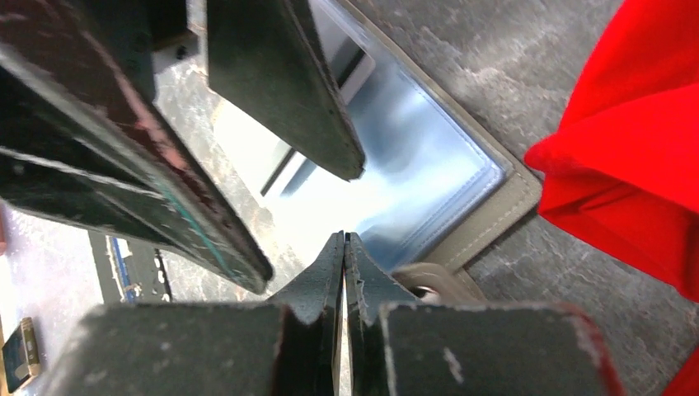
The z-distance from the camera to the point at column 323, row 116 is 0.126 m.
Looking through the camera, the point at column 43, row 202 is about 0.097 m away.
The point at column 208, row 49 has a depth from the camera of 0.137 m.
